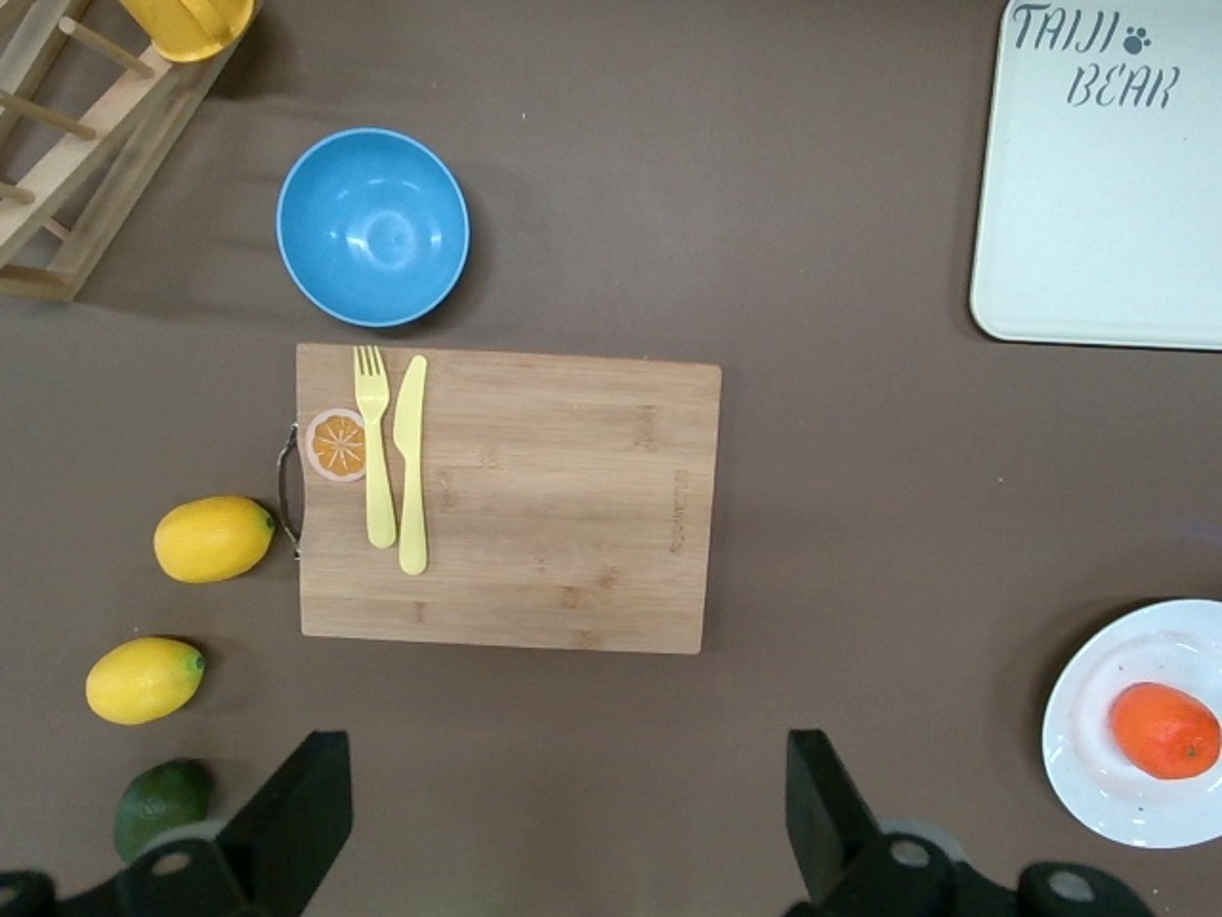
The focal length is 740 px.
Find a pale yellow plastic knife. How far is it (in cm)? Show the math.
Position in the image: (409, 409)
Endpoints: (410, 365), (410, 574)
Size in the image = 574 - 365 = 209 px
Actual size ≈ 16.6 cm
Distance from the camera = focal length × actual size / size in the image = 740 × 16.6 / 209 = 58.8 cm
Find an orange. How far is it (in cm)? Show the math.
Position in the image: (1165, 730)
Endpoints: (1146, 770), (1185, 691)
Size in the image = √((1185 - 1146)² + (770 - 691)²) = 88 px
Actual size ≈ 7.2 cm
Distance from the camera = focal length × actual size / size in the image = 740 × 7.2 / 88 = 60.5 cm
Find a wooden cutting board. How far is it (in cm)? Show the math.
Position in the image: (566, 467)
Endpoints: (304, 488), (712, 510)
Size in the image = √((712 - 304)² + (510 - 488)²) = 409 px
Actual size ≈ 32.6 cm
Distance from the camera = focal length × actual size / size in the image = 740 × 32.6 / 409 = 59.0 cm
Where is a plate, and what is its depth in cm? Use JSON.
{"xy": [1169, 640], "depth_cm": 62.7}
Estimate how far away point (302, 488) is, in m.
0.597
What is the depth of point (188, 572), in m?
0.554
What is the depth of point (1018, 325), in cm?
58.7
